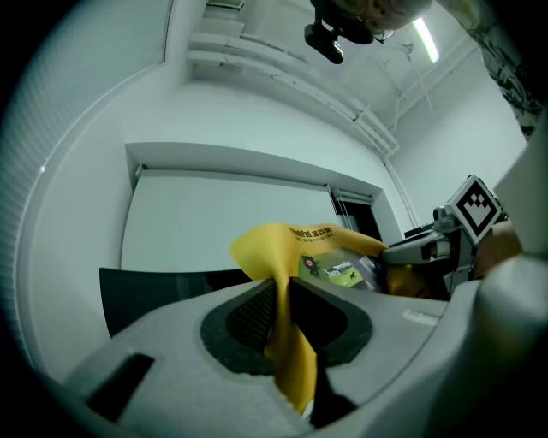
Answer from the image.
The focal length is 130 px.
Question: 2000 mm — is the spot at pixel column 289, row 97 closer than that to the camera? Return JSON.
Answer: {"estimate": true}

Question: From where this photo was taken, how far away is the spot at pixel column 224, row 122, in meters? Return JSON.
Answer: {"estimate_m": 0.631}

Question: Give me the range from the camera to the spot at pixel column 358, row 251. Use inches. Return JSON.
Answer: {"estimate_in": 7.4}

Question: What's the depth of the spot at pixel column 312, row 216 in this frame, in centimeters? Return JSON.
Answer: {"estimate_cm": 81.2}

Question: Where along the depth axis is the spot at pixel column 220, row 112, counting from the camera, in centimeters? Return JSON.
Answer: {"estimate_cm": 66.1}

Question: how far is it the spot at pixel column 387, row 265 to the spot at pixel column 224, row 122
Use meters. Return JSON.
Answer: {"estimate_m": 0.928}

